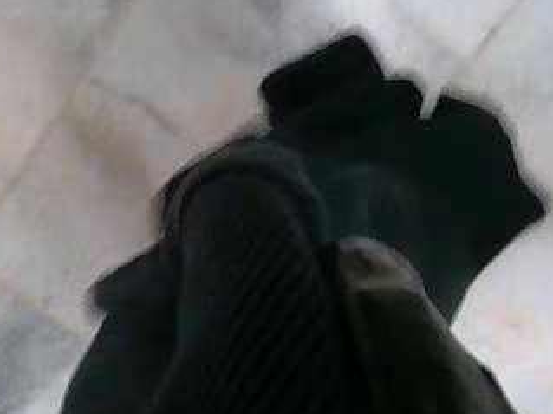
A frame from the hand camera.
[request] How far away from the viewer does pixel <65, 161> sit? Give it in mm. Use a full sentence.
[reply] The z-distance from the camera to pixel <65, 161> is 616 mm.
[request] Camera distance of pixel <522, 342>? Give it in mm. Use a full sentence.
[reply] The depth of pixel <522, 342> is 643 mm.
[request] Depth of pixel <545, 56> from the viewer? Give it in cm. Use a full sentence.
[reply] The camera sees pixel <545, 56> at a depth of 63.8 cm.
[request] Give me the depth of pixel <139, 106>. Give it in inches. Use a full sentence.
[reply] Seen from the camera, pixel <139, 106> lies at a depth of 24.4 in.
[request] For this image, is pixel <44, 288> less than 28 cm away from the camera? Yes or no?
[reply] no
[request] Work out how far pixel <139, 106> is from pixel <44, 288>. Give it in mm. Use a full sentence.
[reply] The real-world distance between pixel <139, 106> and pixel <44, 288> is approximately 187 mm.
